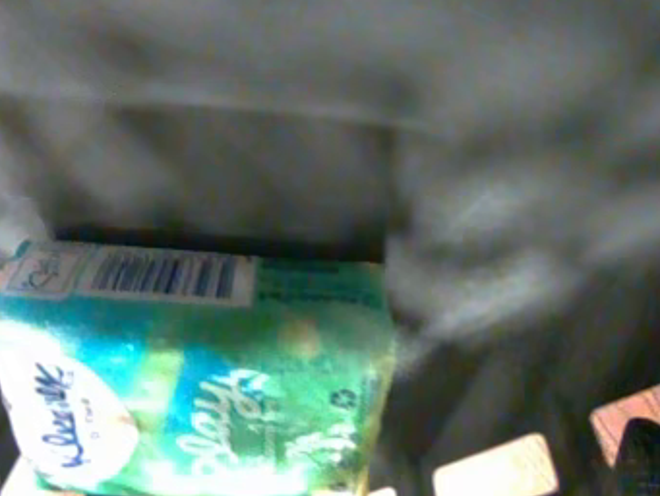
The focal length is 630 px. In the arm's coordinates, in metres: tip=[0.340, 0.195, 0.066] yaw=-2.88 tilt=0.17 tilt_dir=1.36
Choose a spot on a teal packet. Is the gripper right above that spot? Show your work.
Teal packet: at (194, 363)
Going straight down, the gripper lands at: (315, 344)
Gap right in the image ≈ -0.021 m
Gap up in the image ≈ -0.003 m
Image right, in the arm's axes = (cos(yaw), sin(yaw)) = (cos(-2.88), sin(-2.88)) = (-0.966, -0.259)
Image up, in the arm's axes = (-sin(yaw), cos(yaw)) = (0.259, -0.966)
Move = gap right · image right + gap up · image up = -0.021 · (-0.966, -0.259) + (-0.003) · (0.259, -0.966) = (0.020, 0.008) m
New position = tip + move = (0.340, 0.195) + (0.020, 0.008) = (0.360, 0.203) m
Length of the move = √(0.020² + 0.008²) = 0.022 m
Lined up (within 0.02 m)? 0.022 ≥ 0.02, so no
